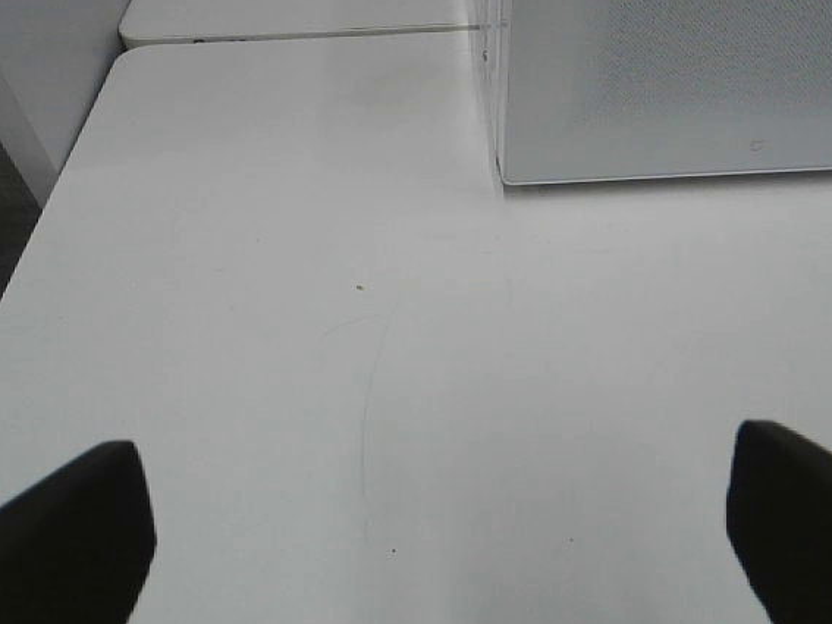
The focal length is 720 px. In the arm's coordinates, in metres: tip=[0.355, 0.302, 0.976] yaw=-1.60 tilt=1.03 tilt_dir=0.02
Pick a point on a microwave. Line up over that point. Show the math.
Microwave: pixel (609, 88)
Spot straight below the gripper: below the image
Offset right in the image ≈ 0.101 m
Offset up in the image ≈ 0.366 m
Image right, in the arm's axes = (cos(yaw), sin(yaw)) = (cos(-1.60), sin(-1.60)) = (-0.029, -1.000)
Image up, in the arm's axes = (-sin(yaw), cos(yaw)) = (1.000, -0.029)
Move = offset right × image right + offset up × image up = 0.101 × (-0.029, -1.000) + 0.366 × (1.000, -0.029) = (0.363, -0.112) m
Goal = tip + move = (0.355, 0.302) + (0.363, -0.112) = (0.718, 0.190) m
Distance to move = √(0.363² + (-0.112)²) = 0.380 m
Lined up already (within 0.02 m)? 0.380 ≥ 0.02, so no
